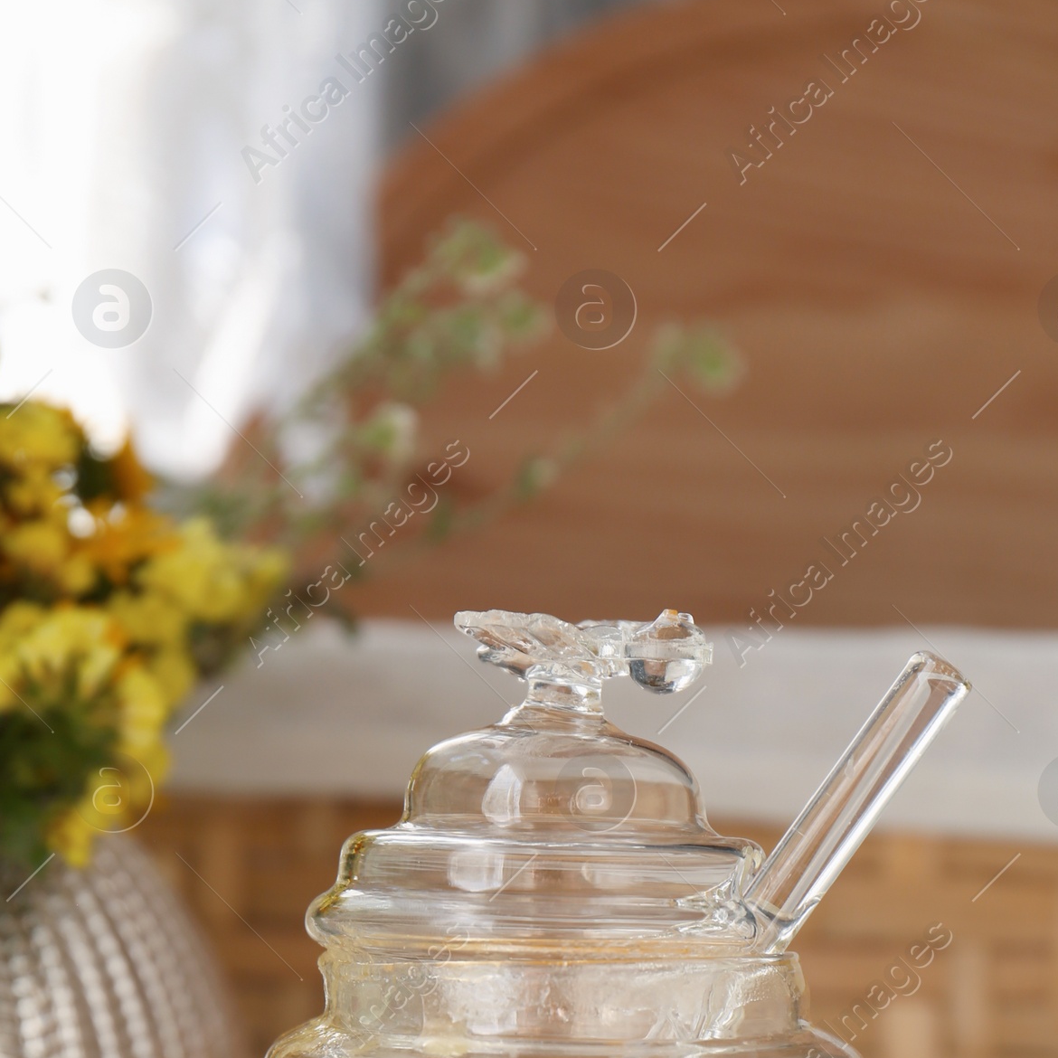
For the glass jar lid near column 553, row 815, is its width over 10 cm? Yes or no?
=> no
